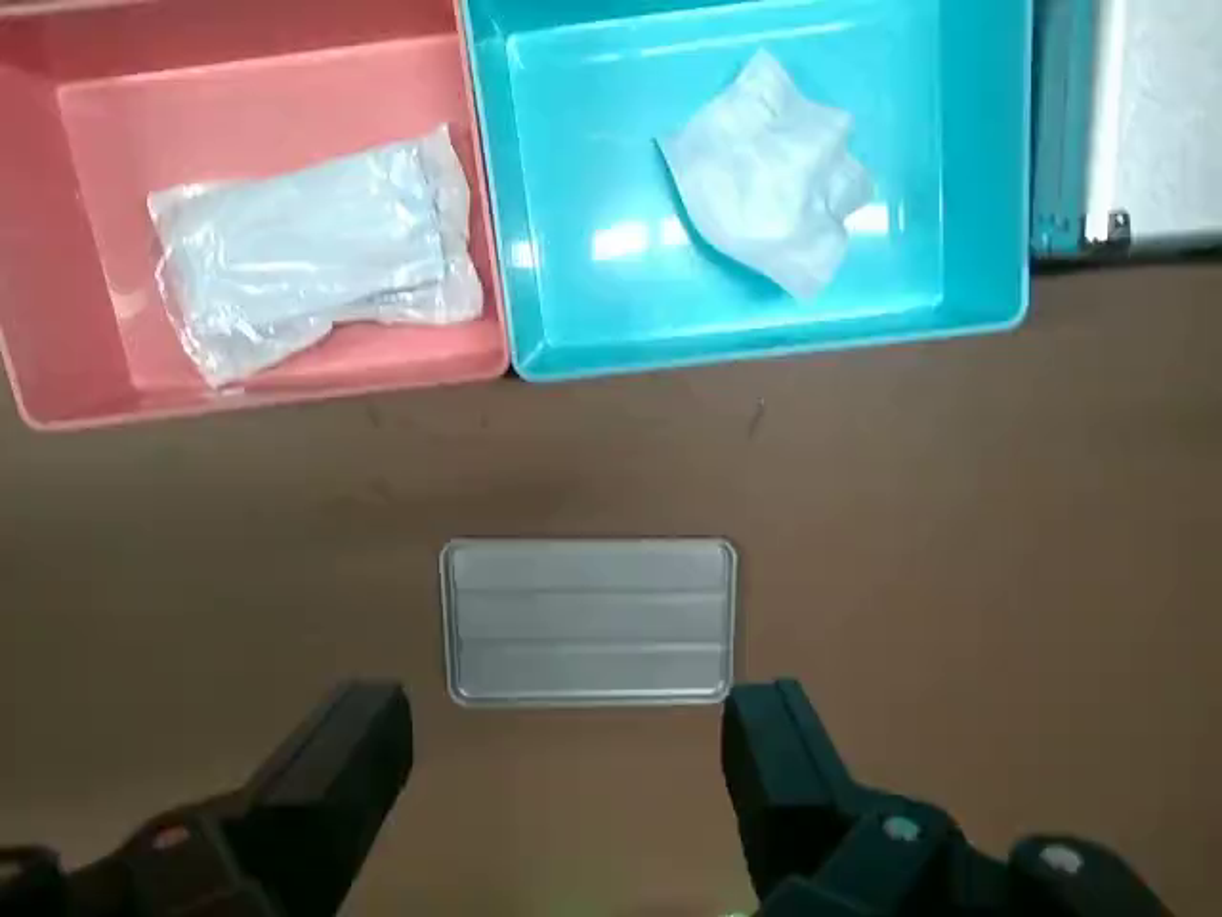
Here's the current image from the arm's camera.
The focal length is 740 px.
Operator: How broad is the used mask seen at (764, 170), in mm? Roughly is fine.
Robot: 134 mm
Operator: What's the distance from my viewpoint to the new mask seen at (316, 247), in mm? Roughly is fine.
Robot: 520 mm
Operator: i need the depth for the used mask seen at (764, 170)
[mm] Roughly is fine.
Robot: 510 mm
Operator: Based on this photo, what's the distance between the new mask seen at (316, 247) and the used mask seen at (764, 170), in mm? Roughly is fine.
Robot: 320 mm
